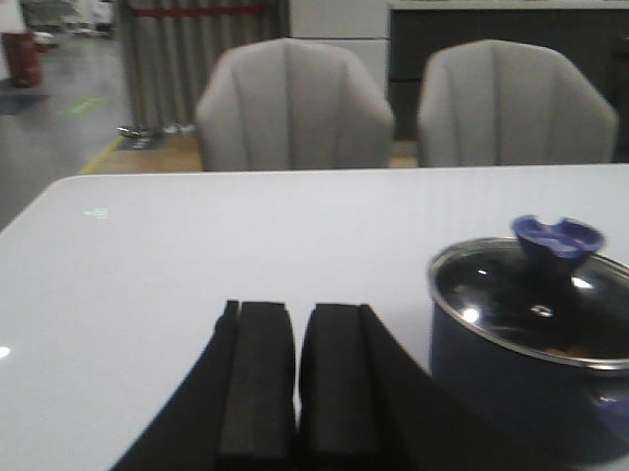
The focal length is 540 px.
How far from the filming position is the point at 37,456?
14.52 inches

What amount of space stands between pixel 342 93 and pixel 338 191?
1.775 feet

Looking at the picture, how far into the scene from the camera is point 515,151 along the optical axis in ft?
4.459

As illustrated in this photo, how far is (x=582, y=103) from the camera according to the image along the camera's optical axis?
1276 mm

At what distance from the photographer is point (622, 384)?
326 millimetres

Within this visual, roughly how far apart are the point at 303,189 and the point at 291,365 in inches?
29.65

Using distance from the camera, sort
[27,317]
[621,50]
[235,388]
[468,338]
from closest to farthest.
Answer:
[235,388] < [468,338] < [27,317] < [621,50]

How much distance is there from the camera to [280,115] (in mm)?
1328

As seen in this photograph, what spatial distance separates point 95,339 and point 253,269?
0.185 m

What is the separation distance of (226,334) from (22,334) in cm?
47.3

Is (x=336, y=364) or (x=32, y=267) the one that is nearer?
(x=336, y=364)

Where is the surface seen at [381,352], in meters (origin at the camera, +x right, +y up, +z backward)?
(0.011, -0.020, -0.092)

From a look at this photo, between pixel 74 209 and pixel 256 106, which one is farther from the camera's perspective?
pixel 256 106

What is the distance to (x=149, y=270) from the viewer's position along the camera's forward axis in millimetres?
601

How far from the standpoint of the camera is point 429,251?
652 mm

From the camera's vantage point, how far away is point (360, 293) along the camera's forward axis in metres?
0.563

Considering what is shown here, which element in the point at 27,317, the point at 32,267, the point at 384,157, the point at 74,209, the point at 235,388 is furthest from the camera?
the point at 384,157

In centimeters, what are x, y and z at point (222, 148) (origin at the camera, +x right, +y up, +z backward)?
(-21.6, 20.6, -124.9)

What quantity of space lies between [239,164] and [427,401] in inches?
49.34

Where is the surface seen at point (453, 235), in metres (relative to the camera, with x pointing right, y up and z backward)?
(0.178, 0.000, -0.694)

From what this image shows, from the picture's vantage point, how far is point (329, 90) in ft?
4.279

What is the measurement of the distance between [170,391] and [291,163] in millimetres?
994

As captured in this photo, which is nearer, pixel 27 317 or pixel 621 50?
pixel 27 317
